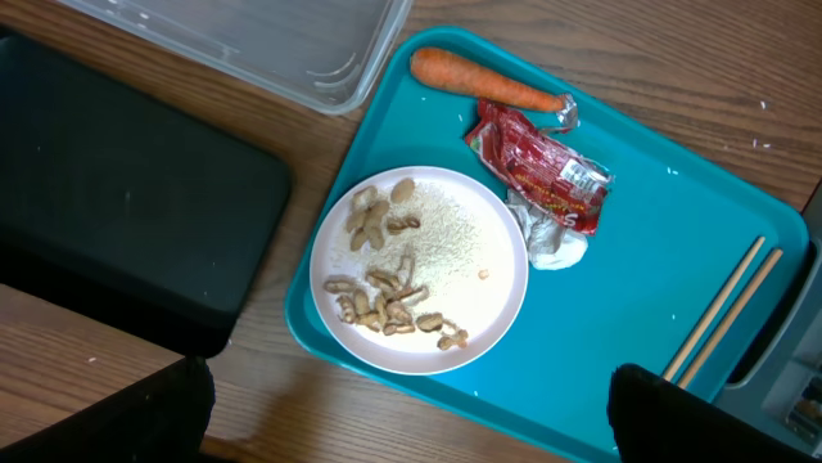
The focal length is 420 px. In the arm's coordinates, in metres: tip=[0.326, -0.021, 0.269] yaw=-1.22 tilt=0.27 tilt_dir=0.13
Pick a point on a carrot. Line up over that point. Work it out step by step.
Carrot: pixel (443, 70)
Spot straight below the gripper: (392, 211)
Gap right in the picture ≈ 0.039 m
Gap up in the picture ≈ 0.112 m
Picture right, in the arm's axes = (cos(yaw), sin(yaw)) = (cos(-1.22), sin(-1.22)) = (0.344, -0.939)
Picture up, in the arm's axes = (-sin(yaw), cos(yaw)) = (0.939, 0.344)
Move = gap right × picture right + gap up × picture up = 0.039 × (0.344, -0.939) + 0.112 × (0.939, 0.344) = (0.119, 0.002) m
Target = tip + move = (0.326, -0.021) + (0.119, 0.002) = (0.445, -0.019) m
Length of the move = √(0.119² + 0.002²) = 0.119 m
Lined up before the move (within 0.02 m)? 0.119 ≥ 0.02, so no
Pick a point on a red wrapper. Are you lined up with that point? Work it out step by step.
Red wrapper: pixel (541, 167)
Spot straight below the gripper: (392, 211)
Gap right in the picture ≈ 0.124 m
Gap up in the picture ≈ 0.039 m
Picture right, in the arm's axes = (cos(yaw), sin(yaw)) = (cos(-1.22), sin(-1.22)) = (0.344, -0.939)
Picture up, in the arm's axes = (-sin(yaw), cos(yaw)) = (0.939, 0.344)
Move = gap right × picture right + gap up × picture up = 0.124 × (0.344, -0.939) + 0.039 × (0.939, 0.344) = (0.079, -0.103) m
Target = tip + move = (0.326, -0.021) + (0.079, -0.103) = (0.405, -0.124) m
Length of the move = √(0.079² + (-0.103)²) = 0.130 m
Lined up (within 0.02 m)? 0.130 ≥ 0.02, so no
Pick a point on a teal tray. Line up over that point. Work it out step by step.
Teal tray: pixel (612, 310)
Spot straight below the gripper: (392, 211)
Gap right in the picture ≈ 0.208 m
Gap up in the picture ≈ -0.094 m
Picture right, in the arm's axes = (cos(yaw), sin(yaw)) = (cos(-1.22), sin(-1.22)) = (0.344, -0.939)
Picture up, in the arm's axes = (-sin(yaw), cos(yaw)) = (0.939, 0.344)
Move = gap right × picture right + gap up × picture up = 0.208 × (0.344, -0.939) + (-0.094) × (0.939, 0.344) = (-0.017, -0.228) m
Target = tip + move = (0.326, -0.021) + (-0.017, -0.228) = (0.309, -0.249) m
Length of the move = √((-0.017)² + (-0.228)²) = 0.229 m
Lined up before the move (within 0.02 m)? 0.229 ≥ 0.02, so no
